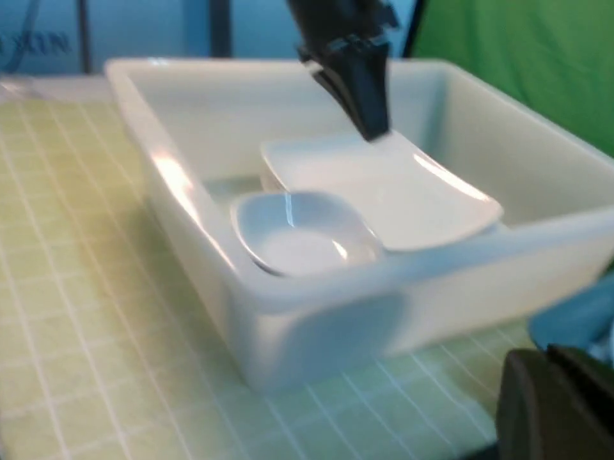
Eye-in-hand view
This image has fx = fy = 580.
How distant is pixel <352, 273> from pixel <233, 116>? Measure in cm. Roughly is fine.
Going straight from pixel <233, 116> to pixel <352, 273> covers 34 cm.
How distant is pixel <317, 436> from pixel <197, 278>? Measure in cm. Roughly is fine.
Going straight from pixel <197, 278> to pixel <317, 436> covers 18 cm.
How distant is pixel <65, 245> from pixel <311, 319>? Measure in cm. Roughly is fine.
Going straight from pixel <311, 319> to pixel <65, 245> covers 30 cm.
Am I right that pixel <233, 116> is closer to the camera than pixel <311, 319>, or not? Answer yes or no.
no
